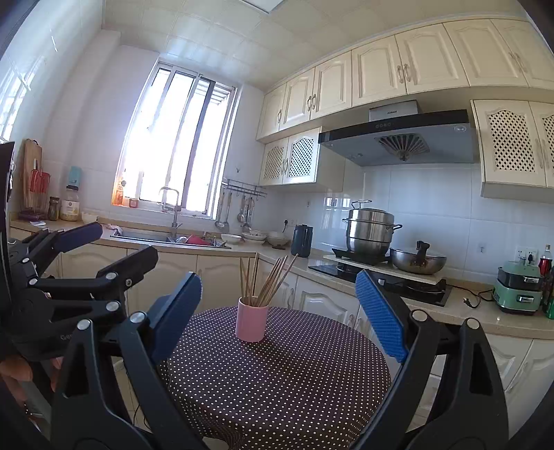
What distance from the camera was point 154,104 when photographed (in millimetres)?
1475

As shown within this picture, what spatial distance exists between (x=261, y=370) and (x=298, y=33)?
1.80 m

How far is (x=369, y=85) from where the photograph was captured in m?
1.02

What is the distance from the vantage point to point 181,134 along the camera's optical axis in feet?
5.49

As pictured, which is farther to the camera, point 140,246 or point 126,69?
point 126,69

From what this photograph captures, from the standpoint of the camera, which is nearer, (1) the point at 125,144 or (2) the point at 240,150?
(1) the point at 125,144

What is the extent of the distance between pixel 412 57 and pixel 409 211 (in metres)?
0.96

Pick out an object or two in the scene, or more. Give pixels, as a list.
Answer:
- green appliance (518, 291)

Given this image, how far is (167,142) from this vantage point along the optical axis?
1.61m

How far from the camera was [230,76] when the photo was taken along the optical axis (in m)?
1.78

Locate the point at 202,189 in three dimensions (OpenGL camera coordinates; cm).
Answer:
(-68.0, 21.8, -184.3)

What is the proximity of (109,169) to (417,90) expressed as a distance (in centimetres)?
205.7

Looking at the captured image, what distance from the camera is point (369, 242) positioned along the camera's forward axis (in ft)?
3.39

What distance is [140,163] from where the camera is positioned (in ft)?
4.81

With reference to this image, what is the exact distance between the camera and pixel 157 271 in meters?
1.02

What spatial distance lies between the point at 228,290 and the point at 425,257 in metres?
1.15

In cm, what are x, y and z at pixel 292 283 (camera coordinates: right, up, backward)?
(8.3, -38.7, -114.1)

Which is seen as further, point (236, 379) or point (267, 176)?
point (267, 176)
